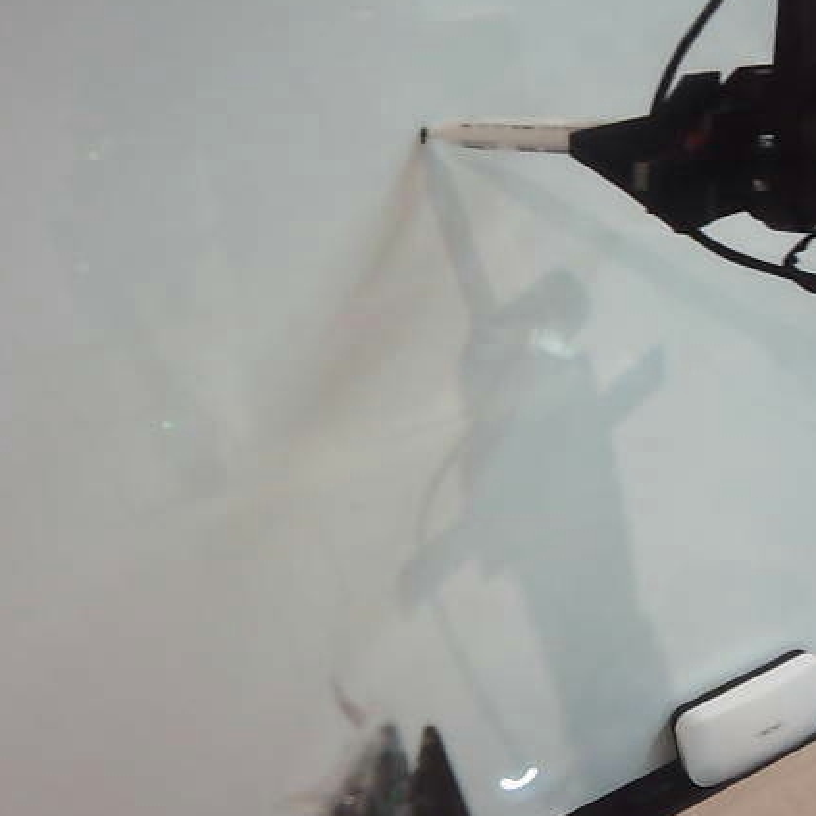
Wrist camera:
[request] How much left-right adjustment before the fingers are lined up with the whiteboard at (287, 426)?
A. right: 11.0 cm B. left: 11.0 cm
[reply] B. left: 11.0 cm
[request] How far should the end effector advance along its axis to be level with the whiteboard?
A. 36.6 cm B. 17.4 cm
[reply] A. 36.6 cm
